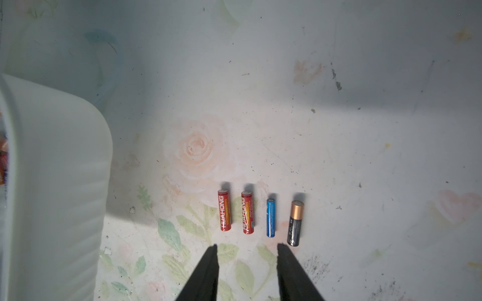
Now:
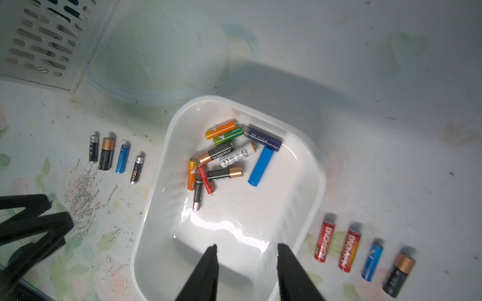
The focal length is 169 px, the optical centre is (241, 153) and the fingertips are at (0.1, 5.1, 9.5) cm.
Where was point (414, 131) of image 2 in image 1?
[269, 80]
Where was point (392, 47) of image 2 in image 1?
[228, 7]
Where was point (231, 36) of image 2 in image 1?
[94, 42]
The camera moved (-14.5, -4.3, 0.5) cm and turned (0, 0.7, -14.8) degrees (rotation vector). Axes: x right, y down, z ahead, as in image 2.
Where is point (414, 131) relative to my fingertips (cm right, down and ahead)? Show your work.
Match in image 1: (269, 80)
Lens distortion: small
Without the rotation = (269, 80) rotated by (0, -0.7, 14.8) degrees = (285, 89)
Disparity in x = 285 - 414 = -129 px
Pixels from centre = 285 - 241 = 44 px
Depth = (focal length × move right - pixels from centre × move ahead) / disparity = (169 × (-14.5) - 44 × 0.5) / (-129) = (-2450.5 - 22) / (-129) = -2472.5 / (-129) = 19.2 cm
Right of the camera ≈ 19.8 cm
Down from the camera ≈ -2.4 cm
Offset = (right, down, depth) - fingertips = (19.8, -2.4, 19.2) - (0.1, 5.1, 9.5) = (19.7, -7.5, 9.7) cm
Between the fingers? no
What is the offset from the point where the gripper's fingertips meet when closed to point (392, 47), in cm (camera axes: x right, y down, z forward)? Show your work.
Match in image 1: (228, 7)
Lens distortion: small
Without the rotation = (228, 7) rotated by (0, -0.7, 14.8) degrees = (264, 8)
Disparity in x = 264 - 392 = -128 px
Pixels from centre = 264 - 241 = 23 px
Depth = (focal length × move right - pixels from centre × move ahead) / disparity = (169 × (-14.5) - 23 × 0.5) / (-128) = (-2450.5 - 11.5) / (-128) = -2462 / (-128) = 19.2 cm
Right of the camera ≈ 17.2 cm
Down from the camera ≈ -11.4 cm
Offset = (right, down, depth) - fingertips = (17.2, -11.4, 19.2) - (0.1, 5.1, 9.5) = (17.1, -16.5, 9.7) cm
Between the fingers? no
